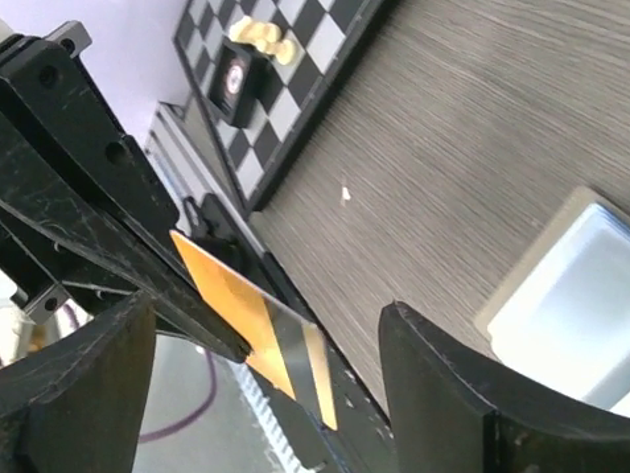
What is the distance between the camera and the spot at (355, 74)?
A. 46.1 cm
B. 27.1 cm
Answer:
A. 46.1 cm
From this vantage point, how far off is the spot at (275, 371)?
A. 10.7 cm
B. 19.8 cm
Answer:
B. 19.8 cm
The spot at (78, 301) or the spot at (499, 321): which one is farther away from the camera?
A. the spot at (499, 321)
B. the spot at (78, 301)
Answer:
A. the spot at (499, 321)
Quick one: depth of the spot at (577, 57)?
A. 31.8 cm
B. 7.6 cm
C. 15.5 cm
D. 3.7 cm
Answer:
A. 31.8 cm
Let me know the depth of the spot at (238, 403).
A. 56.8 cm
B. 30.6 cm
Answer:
A. 56.8 cm
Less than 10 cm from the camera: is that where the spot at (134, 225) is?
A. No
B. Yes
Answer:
A. No
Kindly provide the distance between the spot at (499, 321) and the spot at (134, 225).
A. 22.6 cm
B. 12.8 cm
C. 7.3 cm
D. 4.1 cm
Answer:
A. 22.6 cm
